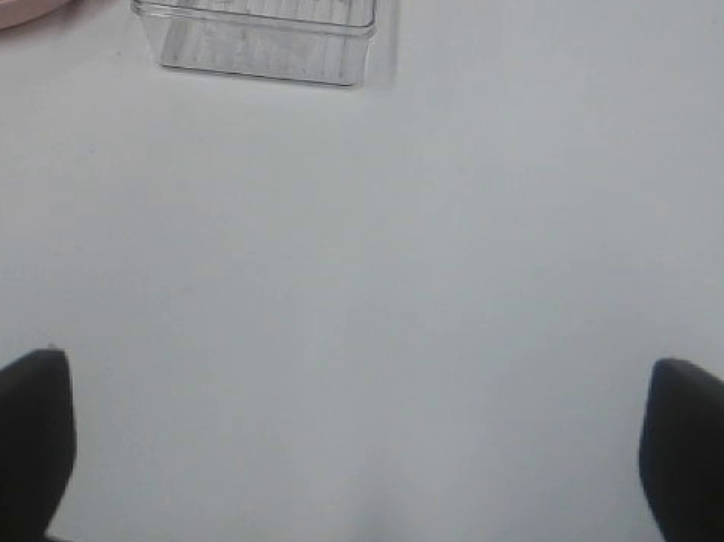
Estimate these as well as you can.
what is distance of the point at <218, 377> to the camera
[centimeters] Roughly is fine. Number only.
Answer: 34
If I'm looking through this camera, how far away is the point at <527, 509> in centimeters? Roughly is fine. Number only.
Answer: 32
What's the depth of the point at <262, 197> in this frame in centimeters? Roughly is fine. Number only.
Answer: 39
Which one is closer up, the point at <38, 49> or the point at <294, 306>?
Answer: point at <294, 306>
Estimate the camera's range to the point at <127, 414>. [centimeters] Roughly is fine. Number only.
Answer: 33
